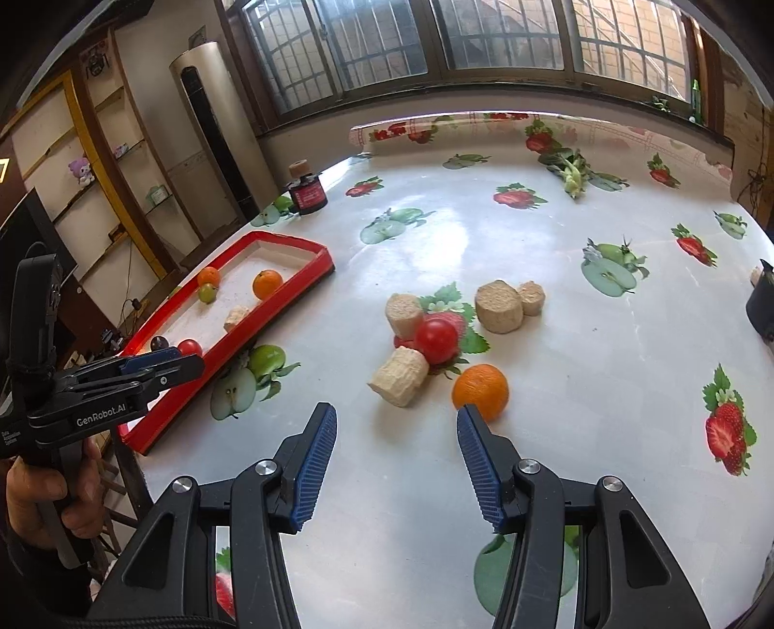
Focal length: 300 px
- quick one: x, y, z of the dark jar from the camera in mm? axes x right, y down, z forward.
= (-145, -234, 444)
